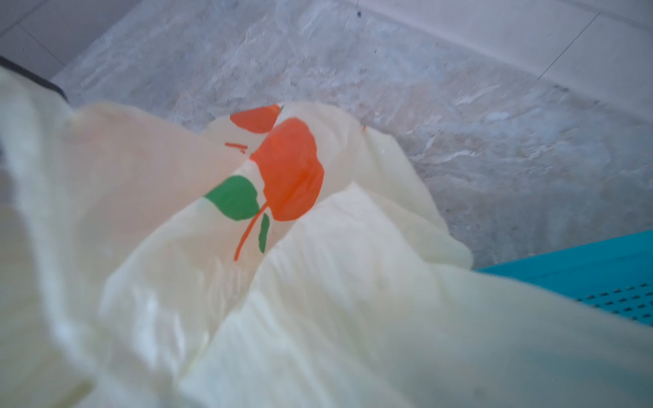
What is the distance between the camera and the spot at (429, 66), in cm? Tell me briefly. The spot at (429, 66) sits about 37cm away.
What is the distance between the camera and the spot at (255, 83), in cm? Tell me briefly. The spot at (255, 83) sits about 38cm away.
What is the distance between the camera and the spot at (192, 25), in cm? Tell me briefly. The spot at (192, 25) sits about 43cm away.
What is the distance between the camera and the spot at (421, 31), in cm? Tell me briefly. The spot at (421, 31) sits about 38cm away.
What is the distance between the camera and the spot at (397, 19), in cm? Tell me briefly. The spot at (397, 19) sits about 39cm away.
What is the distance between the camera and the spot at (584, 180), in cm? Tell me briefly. The spot at (584, 180) sits about 29cm away.
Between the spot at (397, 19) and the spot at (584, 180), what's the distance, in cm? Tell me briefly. That's roughly 35cm.
